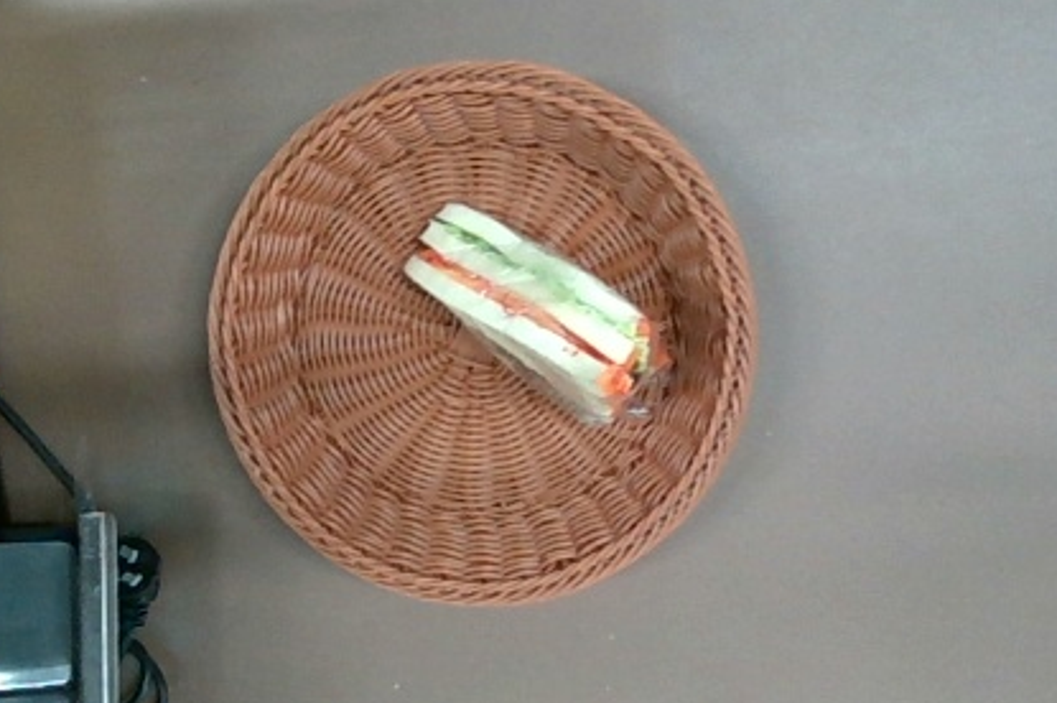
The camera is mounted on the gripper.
Which has the larger depth value, the basket weave or the sandwich? Tell me briefly. The basket weave sits farther back.
Width across the basket weave, please. Tell me briefly. The basket weave: about 29.0 centimeters.
